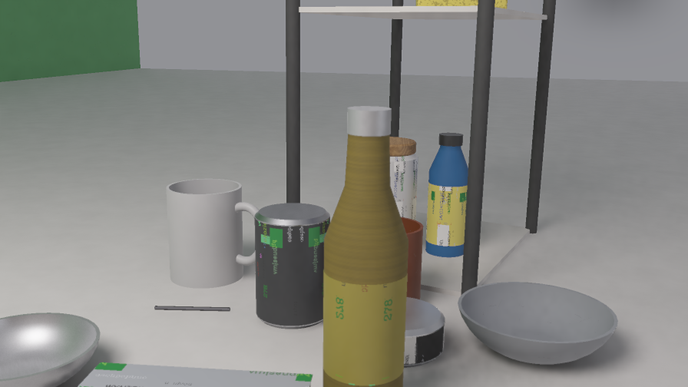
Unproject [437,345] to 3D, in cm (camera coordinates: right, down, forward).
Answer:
(8.2, 13.4, 59.3)

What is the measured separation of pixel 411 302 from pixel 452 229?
0.765 feet

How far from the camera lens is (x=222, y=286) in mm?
767

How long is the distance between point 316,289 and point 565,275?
0.338 m

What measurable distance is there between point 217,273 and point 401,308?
337 mm

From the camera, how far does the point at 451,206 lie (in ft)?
2.774

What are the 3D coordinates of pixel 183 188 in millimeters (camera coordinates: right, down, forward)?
(-190, -6, 803)

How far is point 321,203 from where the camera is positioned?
3.764ft

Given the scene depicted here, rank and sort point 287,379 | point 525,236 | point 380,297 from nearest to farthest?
point 380,297
point 287,379
point 525,236

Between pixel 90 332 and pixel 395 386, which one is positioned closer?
pixel 395 386

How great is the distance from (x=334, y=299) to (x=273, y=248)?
0.180 meters

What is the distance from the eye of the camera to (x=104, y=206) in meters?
1.105

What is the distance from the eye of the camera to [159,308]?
69.8cm

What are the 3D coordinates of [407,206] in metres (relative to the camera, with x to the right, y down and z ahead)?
(0.079, 0.017, 0.844)

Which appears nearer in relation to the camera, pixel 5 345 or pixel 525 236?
pixel 5 345

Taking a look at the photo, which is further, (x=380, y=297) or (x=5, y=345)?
(x=5, y=345)

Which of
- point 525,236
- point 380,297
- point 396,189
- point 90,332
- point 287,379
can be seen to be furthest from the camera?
point 525,236

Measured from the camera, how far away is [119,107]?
2.538m

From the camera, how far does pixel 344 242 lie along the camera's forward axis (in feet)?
1.502

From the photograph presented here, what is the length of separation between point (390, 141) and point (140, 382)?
451mm

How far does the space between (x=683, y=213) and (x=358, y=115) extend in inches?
34.28

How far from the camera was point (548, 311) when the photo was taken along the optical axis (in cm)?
66.9

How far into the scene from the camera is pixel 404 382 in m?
0.560
